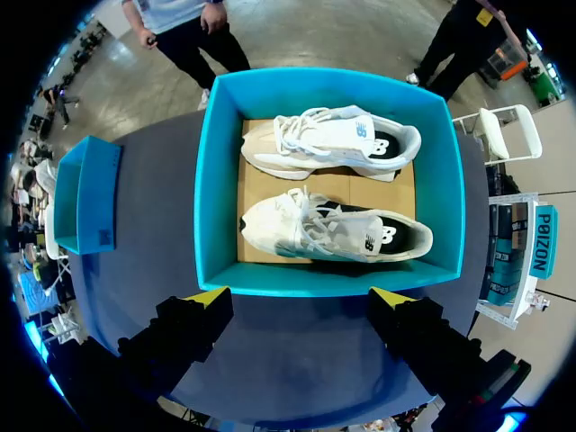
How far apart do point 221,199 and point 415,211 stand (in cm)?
36.1

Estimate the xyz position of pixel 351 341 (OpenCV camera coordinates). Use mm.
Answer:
(112, 265, 346)

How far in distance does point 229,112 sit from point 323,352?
505 mm

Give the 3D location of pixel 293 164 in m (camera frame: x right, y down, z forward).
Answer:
(-0.010, -0.086, 0.276)

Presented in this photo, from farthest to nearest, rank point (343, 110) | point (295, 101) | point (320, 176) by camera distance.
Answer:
point (320, 176) > point (295, 101) > point (343, 110)

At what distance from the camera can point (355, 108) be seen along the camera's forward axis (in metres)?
0.217

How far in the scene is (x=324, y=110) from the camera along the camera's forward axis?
233 millimetres

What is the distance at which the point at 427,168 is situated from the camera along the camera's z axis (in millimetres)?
291

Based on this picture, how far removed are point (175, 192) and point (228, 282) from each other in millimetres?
256

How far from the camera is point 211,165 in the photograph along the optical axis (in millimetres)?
223

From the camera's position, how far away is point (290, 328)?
345mm

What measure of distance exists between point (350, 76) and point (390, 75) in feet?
4.976

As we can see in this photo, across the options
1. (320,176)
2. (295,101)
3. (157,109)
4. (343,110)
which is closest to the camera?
(343,110)

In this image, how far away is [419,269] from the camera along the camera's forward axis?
259 mm

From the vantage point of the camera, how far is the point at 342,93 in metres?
0.245

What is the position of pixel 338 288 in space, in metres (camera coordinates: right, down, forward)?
(0.045, 0.079, 0.210)

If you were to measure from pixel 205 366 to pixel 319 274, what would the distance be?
1.390 feet

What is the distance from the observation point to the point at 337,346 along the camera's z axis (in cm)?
34.6

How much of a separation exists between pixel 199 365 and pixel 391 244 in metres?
0.555

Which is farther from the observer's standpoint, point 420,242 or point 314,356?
point 314,356

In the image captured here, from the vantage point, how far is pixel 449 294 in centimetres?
34.7

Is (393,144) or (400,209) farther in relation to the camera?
(400,209)

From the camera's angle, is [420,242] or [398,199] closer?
[420,242]
